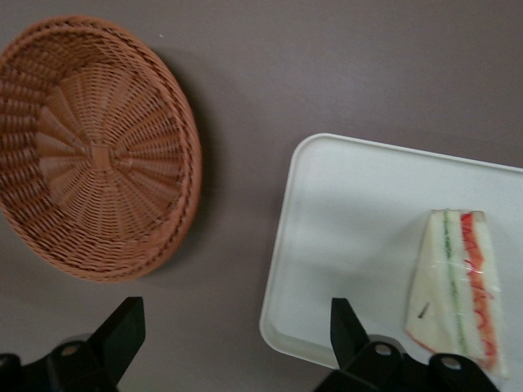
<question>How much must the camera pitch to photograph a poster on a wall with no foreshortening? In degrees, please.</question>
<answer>72 deg</answer>
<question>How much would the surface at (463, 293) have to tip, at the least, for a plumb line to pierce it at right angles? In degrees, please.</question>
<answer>46 deg</answer>
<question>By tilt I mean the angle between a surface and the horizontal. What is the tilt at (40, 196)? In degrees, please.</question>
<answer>54 deg</answer>
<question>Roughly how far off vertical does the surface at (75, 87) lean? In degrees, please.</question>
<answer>87 deg</answer>
